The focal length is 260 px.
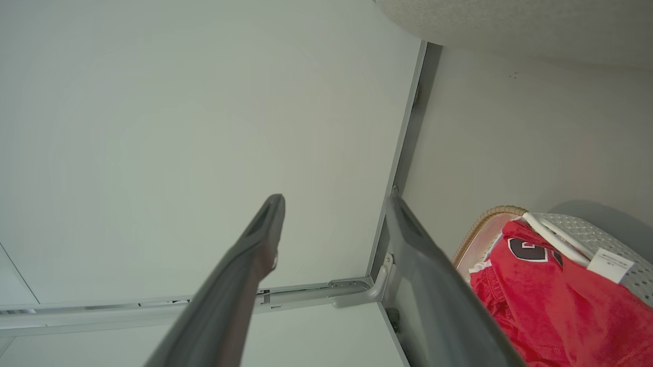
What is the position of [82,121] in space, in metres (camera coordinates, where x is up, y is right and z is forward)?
(0.149, -0.583, 0.587)

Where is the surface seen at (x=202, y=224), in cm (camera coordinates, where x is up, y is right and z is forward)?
(-12.8, -38.5, 79.3)

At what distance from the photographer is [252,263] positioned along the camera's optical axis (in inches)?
3.13

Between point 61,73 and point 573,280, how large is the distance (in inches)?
37.66

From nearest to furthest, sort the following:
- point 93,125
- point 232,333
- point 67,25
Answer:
1. point 232,333
2. point 67,25
3. point 93,125

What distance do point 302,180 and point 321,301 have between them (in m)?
0.449

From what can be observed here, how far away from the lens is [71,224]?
698 mm

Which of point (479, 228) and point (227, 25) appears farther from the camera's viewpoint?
point (227, 25)

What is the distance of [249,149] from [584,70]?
70.7 centimetres

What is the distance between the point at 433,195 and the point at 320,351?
1.881 feet

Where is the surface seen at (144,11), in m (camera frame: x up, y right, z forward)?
(0.370, -0.391, 0.525)

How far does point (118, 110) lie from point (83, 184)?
0.235 meters

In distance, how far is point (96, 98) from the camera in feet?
1.875

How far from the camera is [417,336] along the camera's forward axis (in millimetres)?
825

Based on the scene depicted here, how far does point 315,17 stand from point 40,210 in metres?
0.889

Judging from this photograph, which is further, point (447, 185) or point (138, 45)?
point (447, 185)

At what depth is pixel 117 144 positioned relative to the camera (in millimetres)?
629

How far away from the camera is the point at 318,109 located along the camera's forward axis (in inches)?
27.52

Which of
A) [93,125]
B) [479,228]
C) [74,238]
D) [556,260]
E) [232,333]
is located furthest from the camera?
[74,238]

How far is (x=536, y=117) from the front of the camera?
45.5cm

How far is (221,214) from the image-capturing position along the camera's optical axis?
79.1cm

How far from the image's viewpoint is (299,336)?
79.8cm

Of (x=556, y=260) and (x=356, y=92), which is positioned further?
(x=356, y=92)
